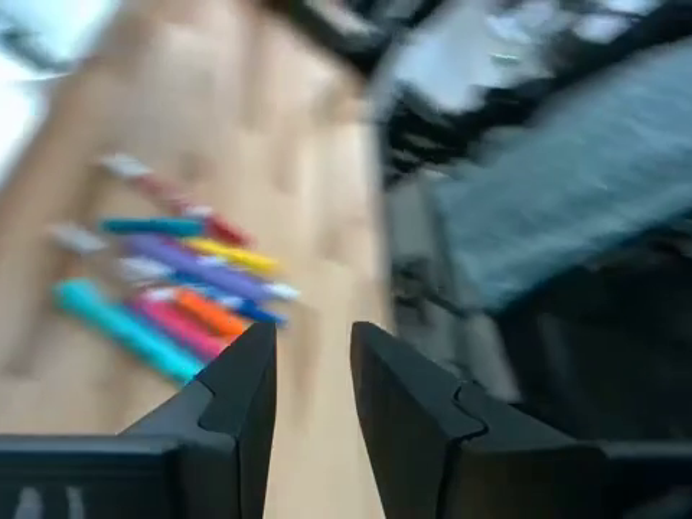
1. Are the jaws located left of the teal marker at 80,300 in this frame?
no
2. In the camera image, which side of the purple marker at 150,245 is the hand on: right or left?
right
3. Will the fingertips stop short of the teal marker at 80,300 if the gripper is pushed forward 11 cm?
yes
